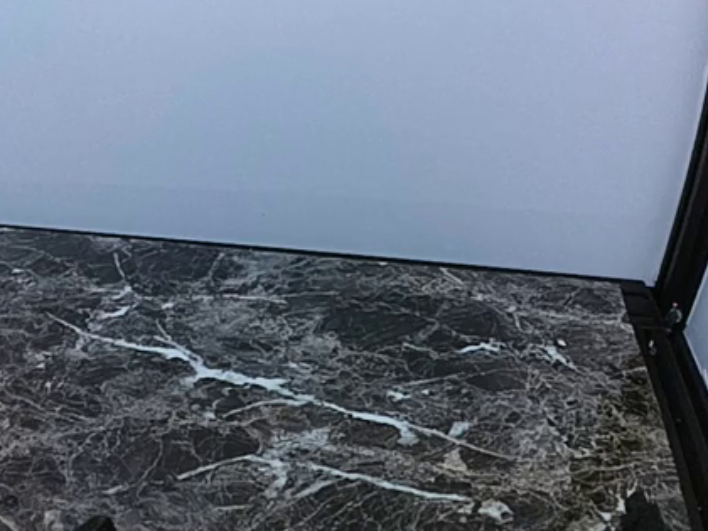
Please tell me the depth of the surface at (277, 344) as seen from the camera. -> ~36.7 cm
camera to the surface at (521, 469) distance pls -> ~28.0 cm
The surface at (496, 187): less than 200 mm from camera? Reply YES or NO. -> NO
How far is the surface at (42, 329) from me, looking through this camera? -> ~37.3 cm
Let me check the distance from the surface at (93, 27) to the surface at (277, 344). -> ~30.7 cm
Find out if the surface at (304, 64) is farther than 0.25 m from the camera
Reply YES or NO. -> YES
